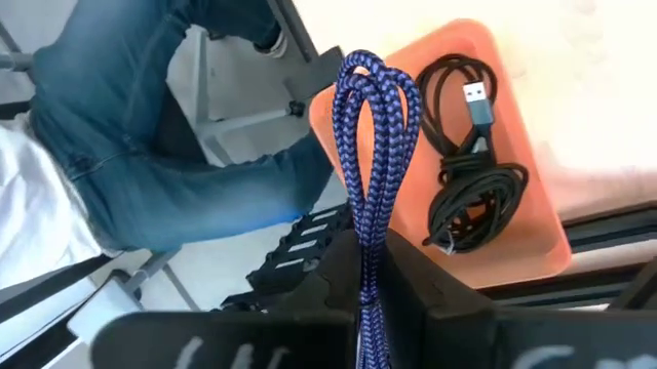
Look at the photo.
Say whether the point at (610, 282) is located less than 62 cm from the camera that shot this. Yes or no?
yes
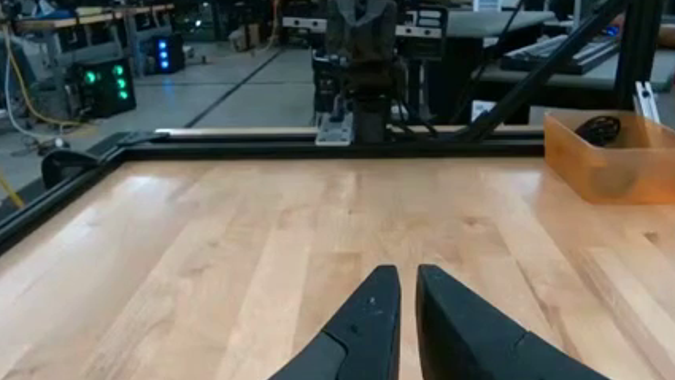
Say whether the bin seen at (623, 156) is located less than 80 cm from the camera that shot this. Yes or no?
yes
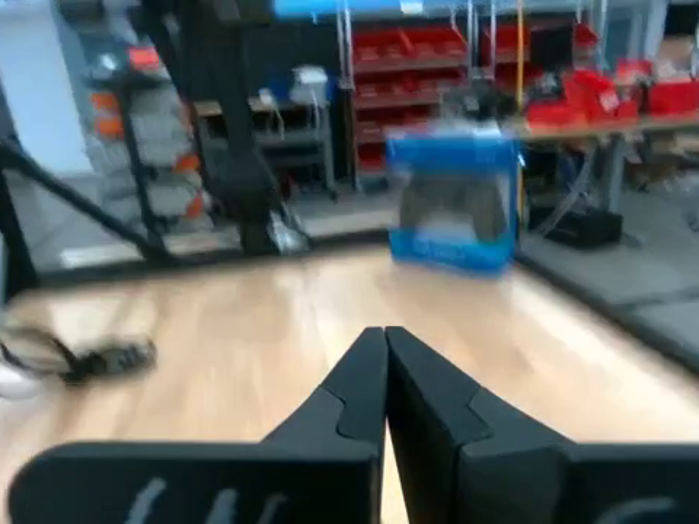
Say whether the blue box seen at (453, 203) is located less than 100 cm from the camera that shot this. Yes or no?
yes
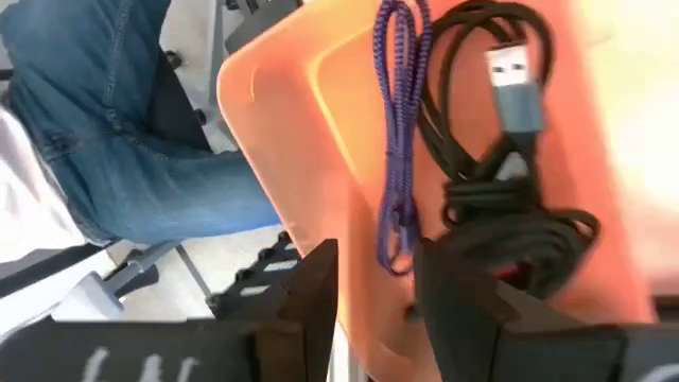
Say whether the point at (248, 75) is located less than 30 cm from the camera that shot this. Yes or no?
yes
